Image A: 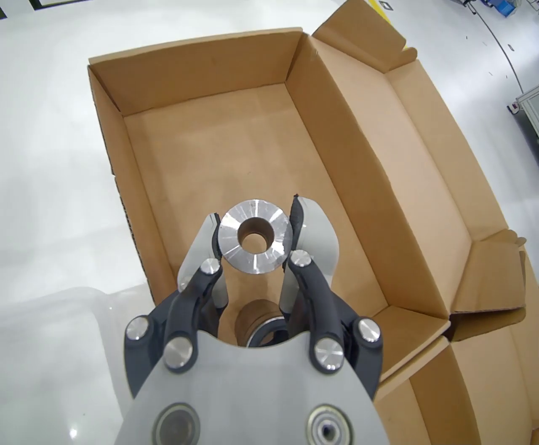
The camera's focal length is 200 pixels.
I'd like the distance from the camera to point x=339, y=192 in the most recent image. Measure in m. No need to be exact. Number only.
0.24
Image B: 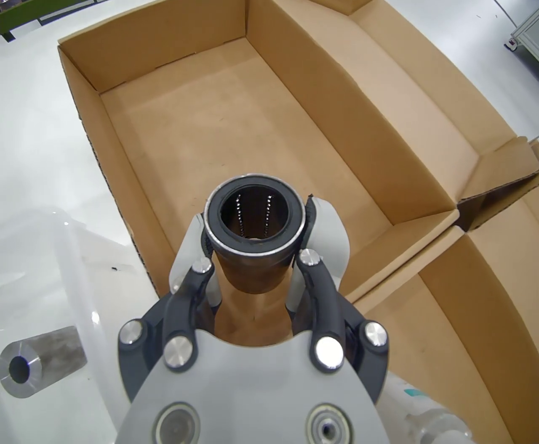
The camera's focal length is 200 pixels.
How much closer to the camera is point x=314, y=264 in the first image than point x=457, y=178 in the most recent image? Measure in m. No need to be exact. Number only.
0.07
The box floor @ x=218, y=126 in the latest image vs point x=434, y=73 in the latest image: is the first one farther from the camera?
No.
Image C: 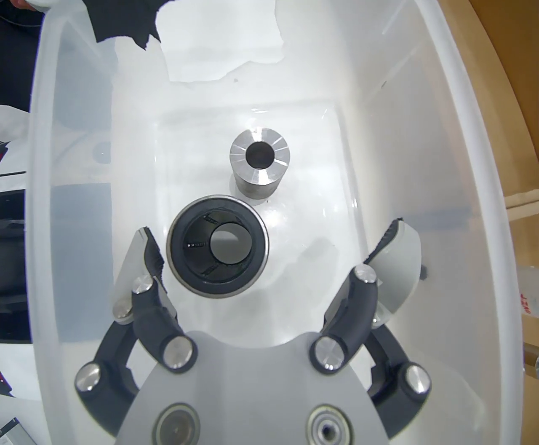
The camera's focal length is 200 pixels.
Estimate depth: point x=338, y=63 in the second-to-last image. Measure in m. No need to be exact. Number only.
0.17
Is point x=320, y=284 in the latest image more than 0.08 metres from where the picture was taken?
Yes.
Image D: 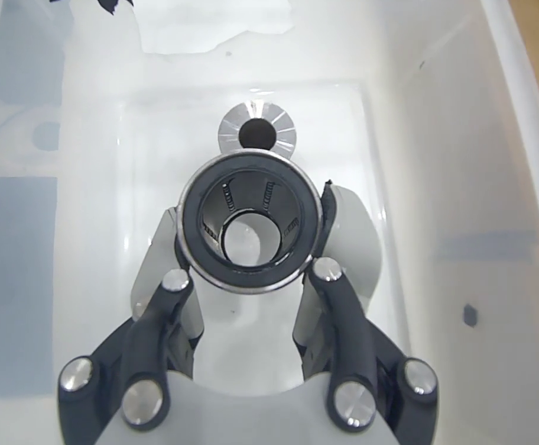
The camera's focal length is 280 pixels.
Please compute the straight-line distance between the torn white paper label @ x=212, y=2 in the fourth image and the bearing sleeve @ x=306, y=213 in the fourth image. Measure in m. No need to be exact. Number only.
0.11
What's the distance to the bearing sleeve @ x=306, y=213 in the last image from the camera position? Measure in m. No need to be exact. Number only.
0.10
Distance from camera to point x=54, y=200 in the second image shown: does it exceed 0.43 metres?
No.
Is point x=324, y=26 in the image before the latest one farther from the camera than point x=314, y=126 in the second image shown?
No.
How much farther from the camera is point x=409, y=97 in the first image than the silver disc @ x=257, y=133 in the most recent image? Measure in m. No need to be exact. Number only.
0.18
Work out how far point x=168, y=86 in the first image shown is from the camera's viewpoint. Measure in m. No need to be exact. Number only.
0.20
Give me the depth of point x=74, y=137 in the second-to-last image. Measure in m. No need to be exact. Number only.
0.09
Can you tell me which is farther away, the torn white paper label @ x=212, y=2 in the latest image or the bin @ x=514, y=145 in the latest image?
torn white paper label
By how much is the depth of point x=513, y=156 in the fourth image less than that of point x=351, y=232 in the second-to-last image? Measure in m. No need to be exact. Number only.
0.08
